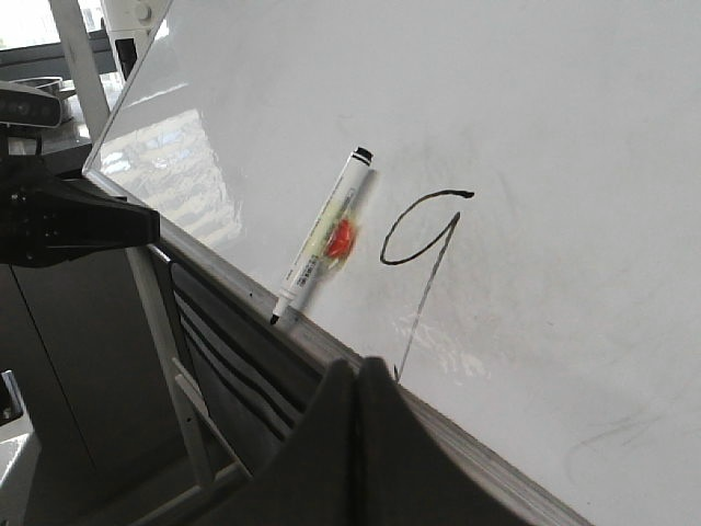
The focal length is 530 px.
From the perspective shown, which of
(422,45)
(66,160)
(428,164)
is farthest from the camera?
(66,160)

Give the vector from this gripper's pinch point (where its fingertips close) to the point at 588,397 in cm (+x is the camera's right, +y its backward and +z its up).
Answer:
(10.5, -12.8, -3.4)

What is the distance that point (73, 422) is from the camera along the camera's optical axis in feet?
3.941

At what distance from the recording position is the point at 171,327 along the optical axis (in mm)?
1022

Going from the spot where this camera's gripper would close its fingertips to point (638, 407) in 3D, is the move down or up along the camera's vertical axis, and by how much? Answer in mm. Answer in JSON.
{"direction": "down", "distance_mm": 35}

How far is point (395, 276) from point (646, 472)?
172 millimetres

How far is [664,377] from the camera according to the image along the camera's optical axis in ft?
0.747

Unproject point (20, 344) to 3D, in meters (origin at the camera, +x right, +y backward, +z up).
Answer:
(-0.666, -1.077, -0.185)

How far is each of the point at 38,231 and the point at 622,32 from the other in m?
0.361

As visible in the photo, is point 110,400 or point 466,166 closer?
point 466,166

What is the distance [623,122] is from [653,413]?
5.59 inches

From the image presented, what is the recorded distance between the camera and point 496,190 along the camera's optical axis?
31.5cm

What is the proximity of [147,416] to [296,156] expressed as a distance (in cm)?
105.5

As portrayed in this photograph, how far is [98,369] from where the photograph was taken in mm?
1192

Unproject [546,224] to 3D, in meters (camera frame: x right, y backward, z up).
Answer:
(0.102, -0.287, 0.015)

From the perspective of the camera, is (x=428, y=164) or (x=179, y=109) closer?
(x=428, y=164)

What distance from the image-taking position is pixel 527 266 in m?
0.286

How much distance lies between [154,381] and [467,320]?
1.142 metres

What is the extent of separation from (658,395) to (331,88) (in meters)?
0.338

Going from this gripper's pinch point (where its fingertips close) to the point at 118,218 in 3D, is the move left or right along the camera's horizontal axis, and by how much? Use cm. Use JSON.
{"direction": "left", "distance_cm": 15.2}

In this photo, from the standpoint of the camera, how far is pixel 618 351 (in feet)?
0.798

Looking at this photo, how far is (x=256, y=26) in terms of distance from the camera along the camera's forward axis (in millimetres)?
584

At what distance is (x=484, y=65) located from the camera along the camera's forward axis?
0.349m

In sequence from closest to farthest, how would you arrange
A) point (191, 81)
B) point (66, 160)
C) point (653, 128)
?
point (653, 128), point (191, 81), point (66, 160)

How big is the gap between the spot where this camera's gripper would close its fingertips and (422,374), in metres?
0.198

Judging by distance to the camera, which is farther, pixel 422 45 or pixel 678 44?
pixel 422 45

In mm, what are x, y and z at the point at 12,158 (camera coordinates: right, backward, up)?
(-220, -348, 60)
